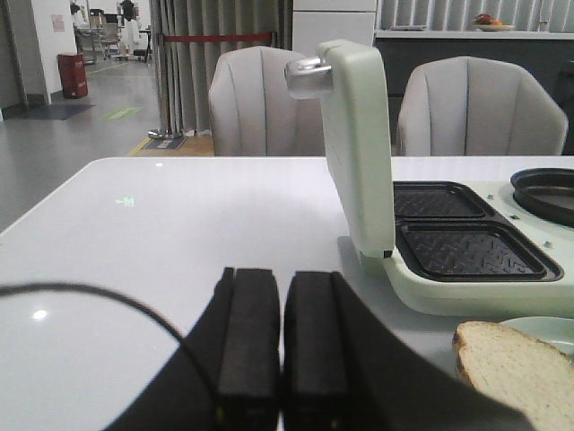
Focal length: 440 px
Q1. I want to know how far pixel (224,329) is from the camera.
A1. 9cm

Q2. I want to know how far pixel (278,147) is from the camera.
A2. 179cm

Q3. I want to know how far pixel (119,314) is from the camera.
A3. 42cm

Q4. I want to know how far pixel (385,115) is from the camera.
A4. 32cm

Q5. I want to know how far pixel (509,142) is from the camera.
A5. 134cm

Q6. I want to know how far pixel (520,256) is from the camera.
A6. 42cm

